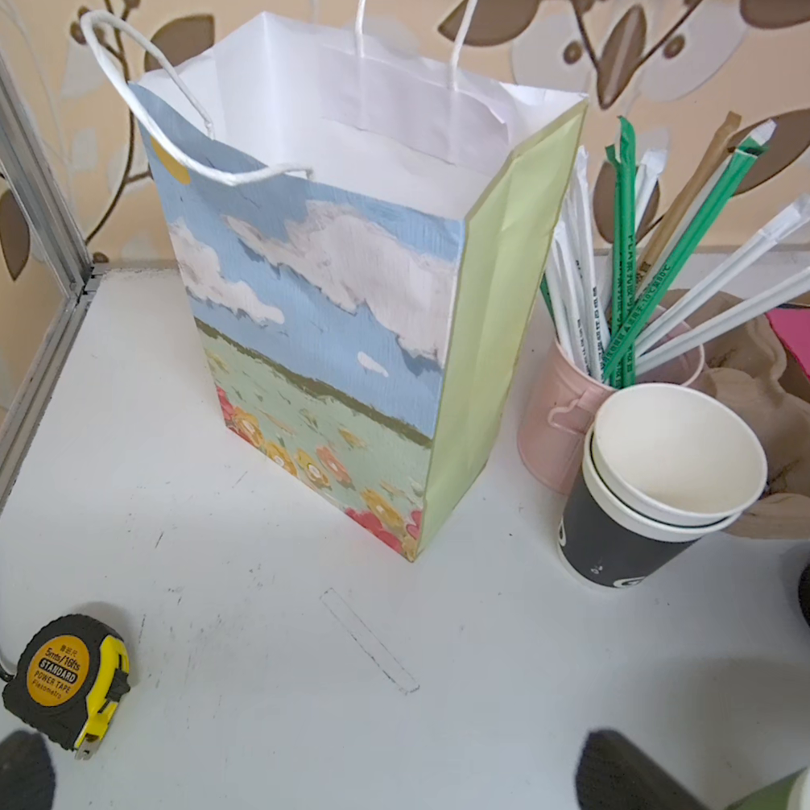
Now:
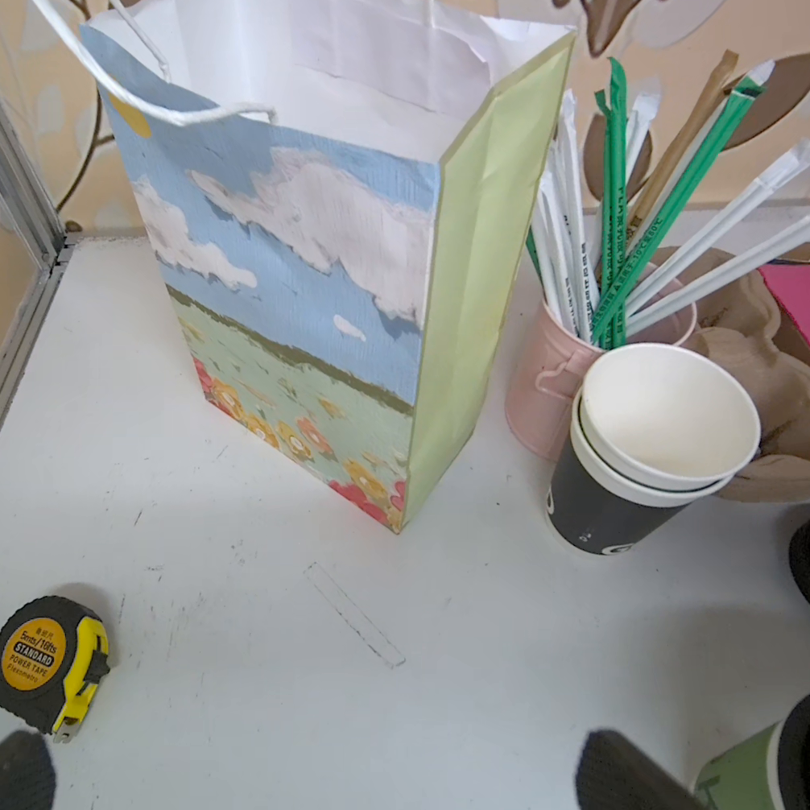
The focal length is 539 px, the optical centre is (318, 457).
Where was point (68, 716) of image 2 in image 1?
[90, 733]
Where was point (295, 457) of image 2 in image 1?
[313, 485]
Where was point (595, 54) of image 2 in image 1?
[604, 106]
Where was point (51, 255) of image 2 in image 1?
[78, 284]
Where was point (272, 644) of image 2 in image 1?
[288, 667]
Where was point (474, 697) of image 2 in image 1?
[487, 726]
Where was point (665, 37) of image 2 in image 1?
[671, 92]
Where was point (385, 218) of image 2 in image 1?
[411, 266]
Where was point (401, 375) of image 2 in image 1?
[421, 410]
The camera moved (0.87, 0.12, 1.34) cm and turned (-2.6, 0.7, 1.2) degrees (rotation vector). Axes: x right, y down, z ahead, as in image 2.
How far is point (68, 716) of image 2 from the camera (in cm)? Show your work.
Match in image 1: (90, 733)
Lens distortion: small, but non-square pixels can throw off triangulation
Depth by eye ≈ 33.3 cm
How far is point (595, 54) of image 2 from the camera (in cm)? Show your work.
Match in image 1: (604, 106)
Lens distortion: small, but non-square pixels can throw off triangulation
Depth by eye ≈ 50.1 cm
